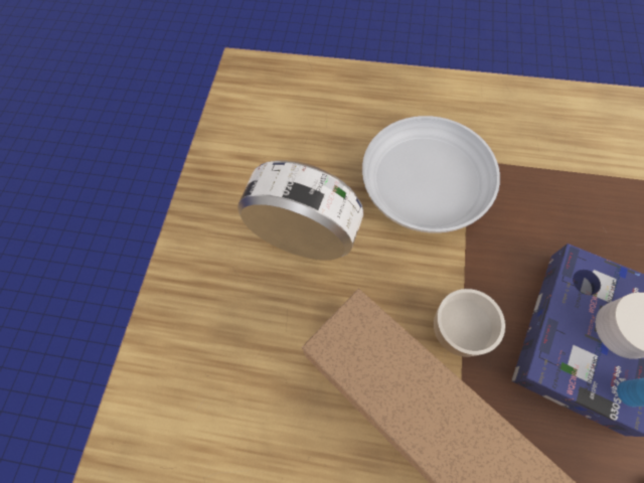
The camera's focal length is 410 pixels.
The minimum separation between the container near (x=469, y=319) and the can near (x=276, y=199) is 7.3 cm.
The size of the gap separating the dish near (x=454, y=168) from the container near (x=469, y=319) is 4.7 cm.
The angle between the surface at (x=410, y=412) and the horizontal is 0°.
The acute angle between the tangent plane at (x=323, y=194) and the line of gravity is 64°.
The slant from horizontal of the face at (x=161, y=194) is 0°.
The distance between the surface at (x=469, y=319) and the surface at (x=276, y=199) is 16.4 cm.
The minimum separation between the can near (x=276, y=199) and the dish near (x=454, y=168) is 2.4 cm.
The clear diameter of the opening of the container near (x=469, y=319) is 4.1 cm.
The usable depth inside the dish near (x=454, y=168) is 1.5 cm.
